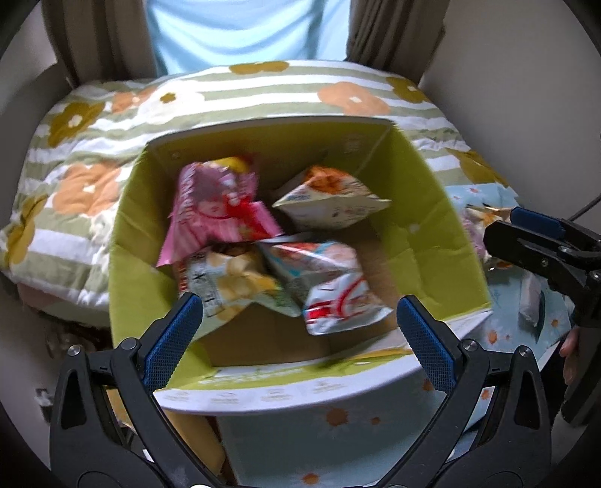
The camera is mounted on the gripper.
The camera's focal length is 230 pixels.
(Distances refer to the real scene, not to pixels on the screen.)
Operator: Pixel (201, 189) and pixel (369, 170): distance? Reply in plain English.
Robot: As the crow flies, pixel (201, 189) to pixel (369, 170) is 21.8 cm.
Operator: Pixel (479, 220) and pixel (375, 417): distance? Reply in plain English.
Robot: As the crow flies, pixel (479, 220) to pixel (375, 417) is 34.4 cm.
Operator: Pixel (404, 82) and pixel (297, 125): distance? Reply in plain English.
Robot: As the crow flies, pixel (404, 82) to pixel (297, 125) is 114.5 cm.
